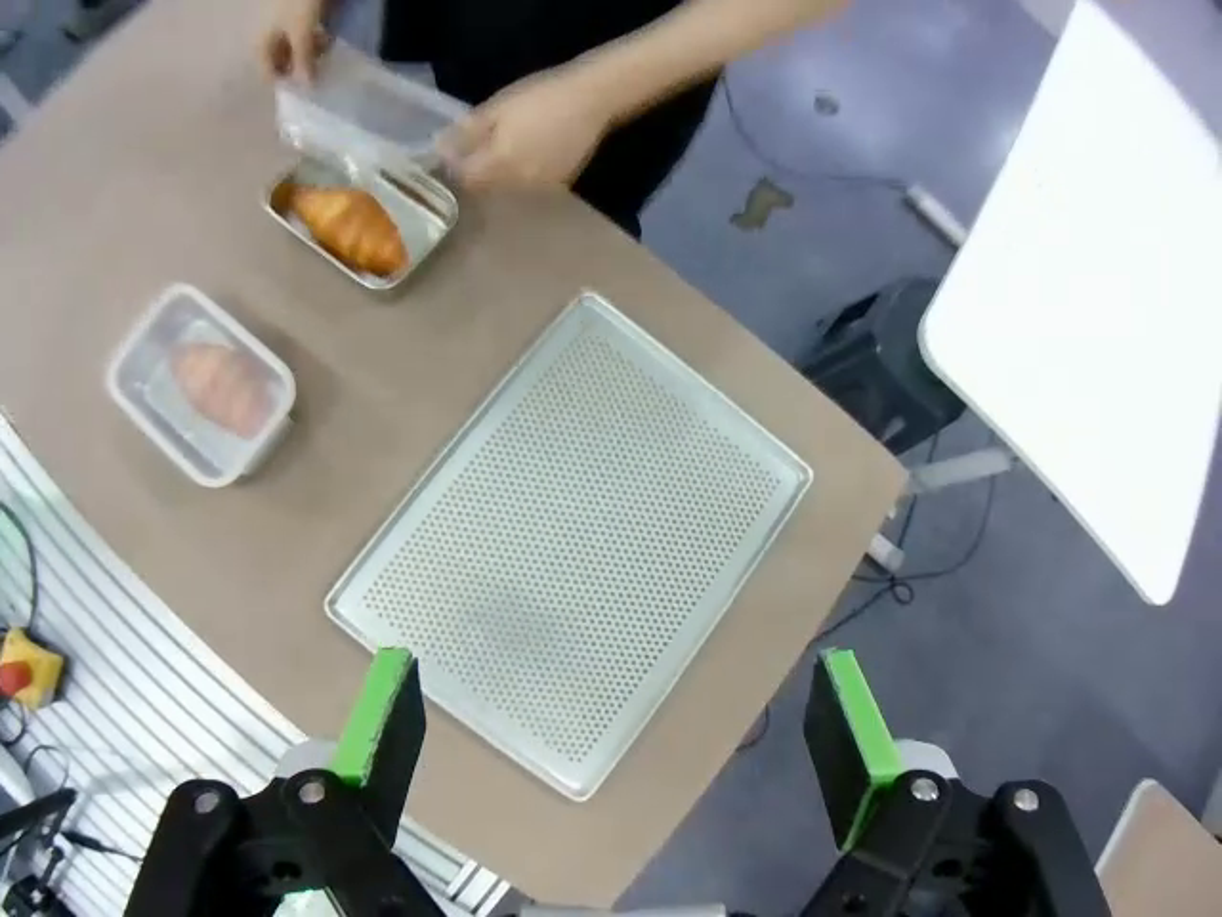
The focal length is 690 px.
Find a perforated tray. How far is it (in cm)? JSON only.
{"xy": [569, 549], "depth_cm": 64.9}
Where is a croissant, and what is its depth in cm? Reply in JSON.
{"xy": [346, 220], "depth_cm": 60.9}
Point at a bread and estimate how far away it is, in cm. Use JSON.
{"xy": [222, 383], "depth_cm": 57.2}
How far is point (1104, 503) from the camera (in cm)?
78.1
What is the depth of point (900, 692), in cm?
163.4
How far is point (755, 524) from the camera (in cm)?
68.5
